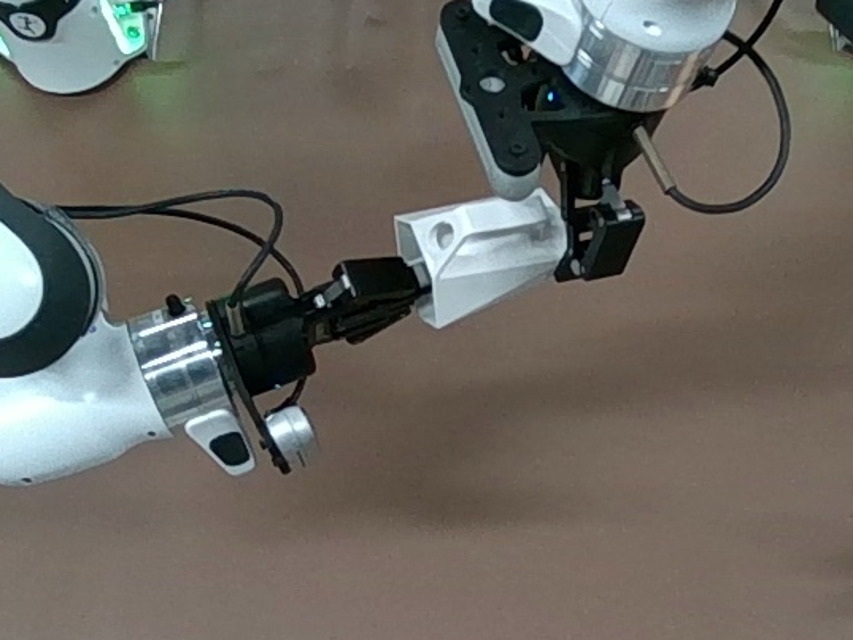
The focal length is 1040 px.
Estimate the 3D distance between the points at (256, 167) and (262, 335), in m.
0.613
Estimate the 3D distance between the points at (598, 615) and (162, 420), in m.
0.529
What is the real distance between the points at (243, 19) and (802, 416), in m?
0.862
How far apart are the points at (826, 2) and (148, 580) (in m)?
0.865
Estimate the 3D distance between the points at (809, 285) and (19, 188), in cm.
94.9
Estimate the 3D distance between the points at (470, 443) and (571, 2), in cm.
65.0
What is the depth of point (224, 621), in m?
1.072
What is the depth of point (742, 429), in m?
1.130
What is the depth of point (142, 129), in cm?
128.5
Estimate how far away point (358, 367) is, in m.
1.164
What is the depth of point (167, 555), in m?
1.096
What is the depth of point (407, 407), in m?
1.147
